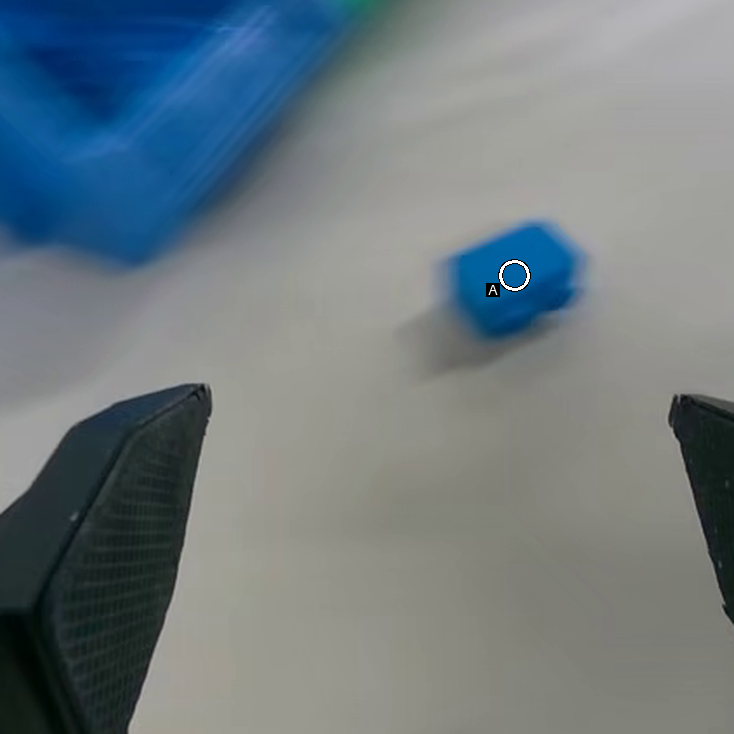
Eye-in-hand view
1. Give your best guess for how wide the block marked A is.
Roughly 36 mm
